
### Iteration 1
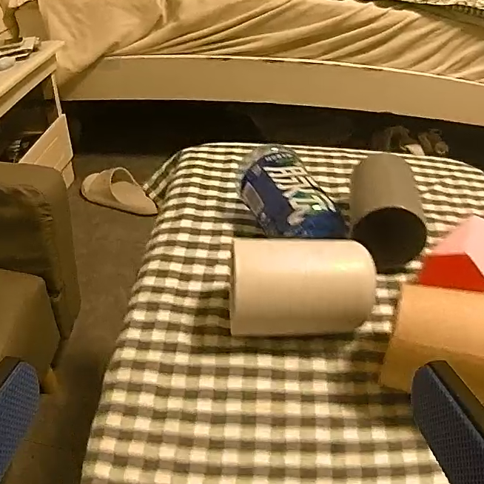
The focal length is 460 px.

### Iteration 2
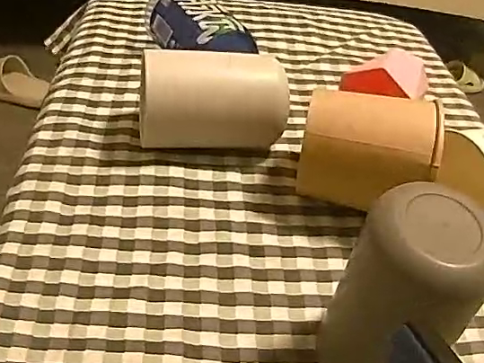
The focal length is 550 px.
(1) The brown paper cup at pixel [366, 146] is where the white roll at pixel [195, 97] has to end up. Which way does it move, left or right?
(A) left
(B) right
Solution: B
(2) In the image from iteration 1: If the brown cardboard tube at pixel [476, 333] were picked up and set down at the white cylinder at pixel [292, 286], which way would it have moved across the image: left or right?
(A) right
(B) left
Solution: B
